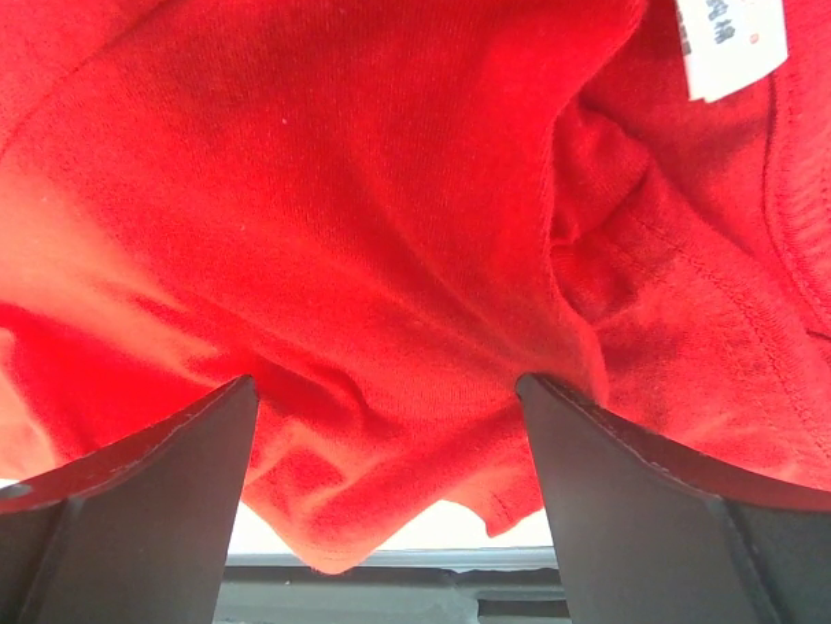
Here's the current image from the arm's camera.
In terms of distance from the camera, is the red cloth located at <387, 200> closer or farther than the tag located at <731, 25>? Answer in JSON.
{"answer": "farther"}
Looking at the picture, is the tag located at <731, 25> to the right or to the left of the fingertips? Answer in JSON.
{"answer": "right"}
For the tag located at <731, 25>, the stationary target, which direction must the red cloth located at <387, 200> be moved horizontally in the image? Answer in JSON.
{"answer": "right"}
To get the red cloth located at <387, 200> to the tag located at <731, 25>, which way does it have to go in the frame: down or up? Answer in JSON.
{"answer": "up"}
